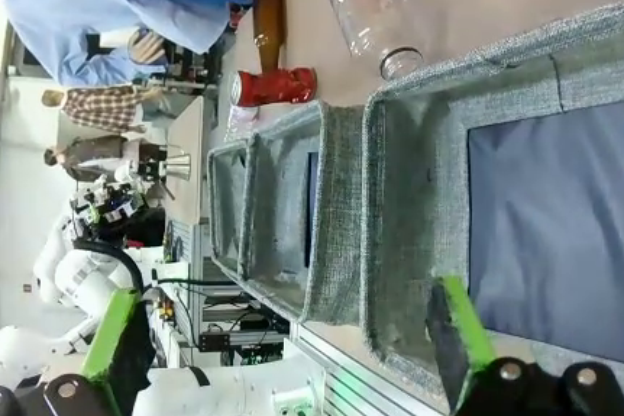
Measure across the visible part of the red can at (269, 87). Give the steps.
Physical size ≈ 12.3 cm
Edge pixels: (232, 89), (315, 85)
Size in the image = √((315 - 232)² + (89 - 85)²) = 83 px
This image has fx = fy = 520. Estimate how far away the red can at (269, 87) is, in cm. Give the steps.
Distance from the camera = focal length × physical size / size in the image = 520 × 12.3 / 83 = 77.1 cm
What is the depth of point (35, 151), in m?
5.25
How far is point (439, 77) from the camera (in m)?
0.35
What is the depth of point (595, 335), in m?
0.28
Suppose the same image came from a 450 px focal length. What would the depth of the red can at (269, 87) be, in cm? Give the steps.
Distance from the camera = focal length × physical size / size in the image = 450 × 12.3 / 83 = 66.7 cm
